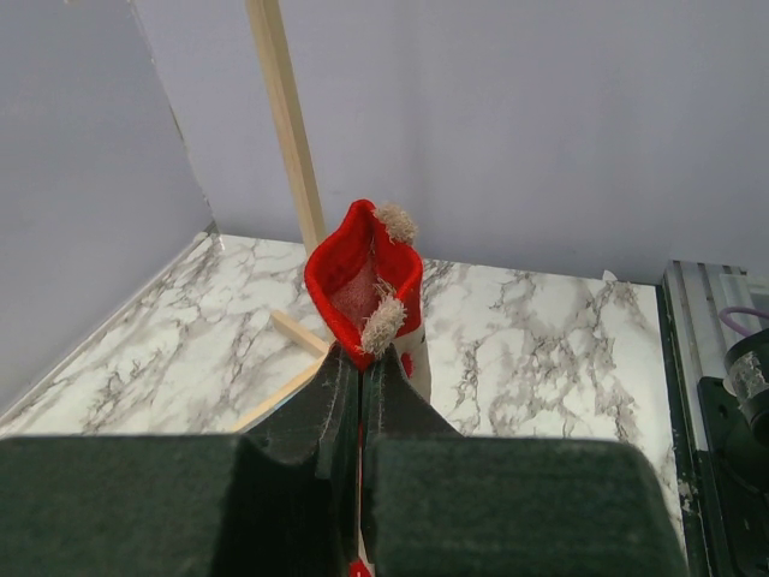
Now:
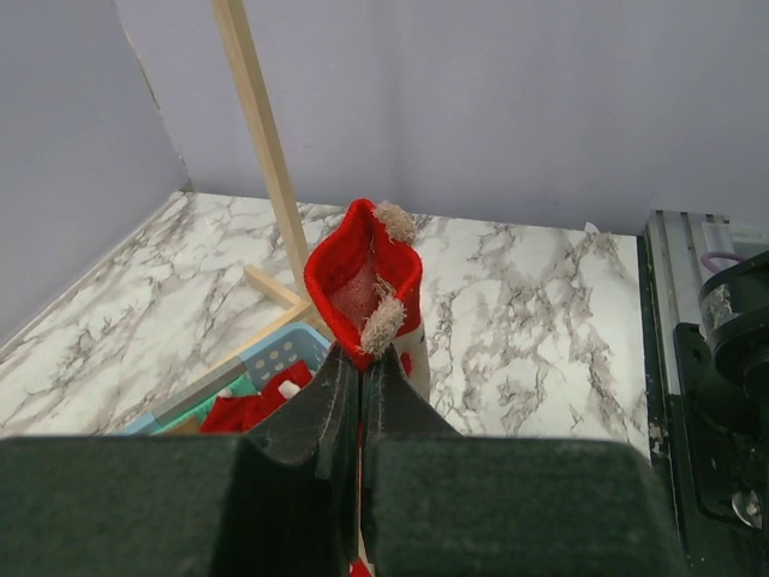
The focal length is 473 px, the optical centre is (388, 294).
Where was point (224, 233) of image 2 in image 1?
[249, 276]
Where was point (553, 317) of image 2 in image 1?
[577, 369]
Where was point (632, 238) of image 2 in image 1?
[651, 288]
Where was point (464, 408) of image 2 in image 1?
hidden
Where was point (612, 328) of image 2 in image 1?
[636, 381]
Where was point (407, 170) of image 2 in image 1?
[429, 217]
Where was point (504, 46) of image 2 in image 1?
[526, 105]
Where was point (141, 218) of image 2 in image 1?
[167, 259]
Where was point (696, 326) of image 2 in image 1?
[720, 380]
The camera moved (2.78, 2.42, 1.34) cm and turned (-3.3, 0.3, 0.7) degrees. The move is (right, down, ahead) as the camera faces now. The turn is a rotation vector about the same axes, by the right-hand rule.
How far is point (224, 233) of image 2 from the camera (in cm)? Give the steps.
Same point in image 1: (249, 276)
Lens distortion: small
Without the rotation = (249, 276) rotated by (3.3, -0.3, -0.7) degrees = (245, 250)
Parallax in x = 245 - 224 = 21 px
Pixels from centre = 245 - 388 = -143 px
Depth = (focal length * move right - pixels from centre * move ahead) / parallax = (473 * 2.78 - (-143) * 1.34) / 21 = (1314.94 - (-191.62)) / 21 = 1506.56 / 21 = 71.7 cm
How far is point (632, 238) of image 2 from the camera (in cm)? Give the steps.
Same point in image 1: (651, 288)
Lens distortion: small
Without the rotation = (651, 288) rotated by (3.3, -0.3, -0.7) degrees = (648, 258)
Parallax in y = 258 - 238 = 20 px
Pixels from centre = 258 - 294 = -36 px
Depth = (focal length * move down - pixels from centre * move ahead) / parallax = (473 * 2.42 - (-36) * 1.34) / 20 = (1144.66 - (-48.24)) / 20 = 1192.9 / 20 = 59.6 cm
